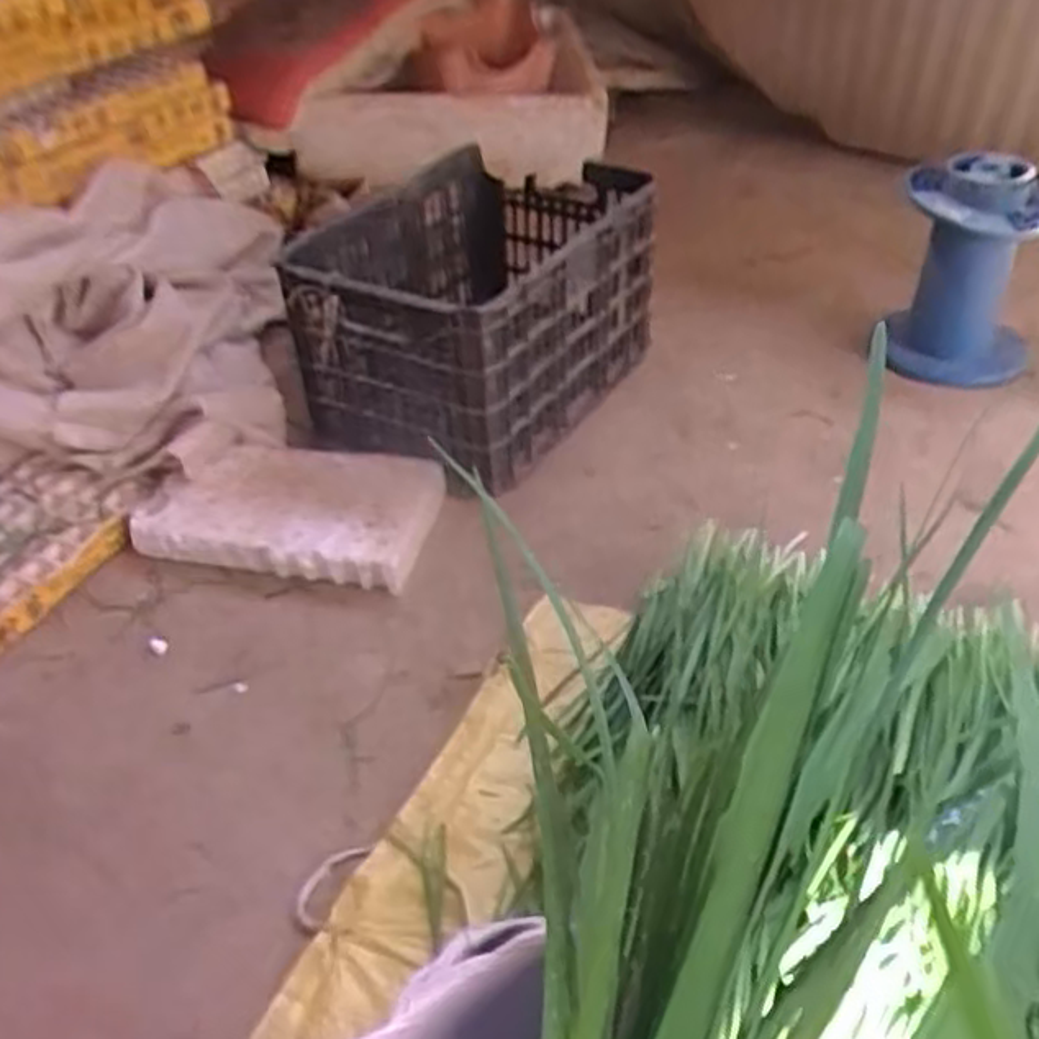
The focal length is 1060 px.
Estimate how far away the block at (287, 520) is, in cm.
136.0
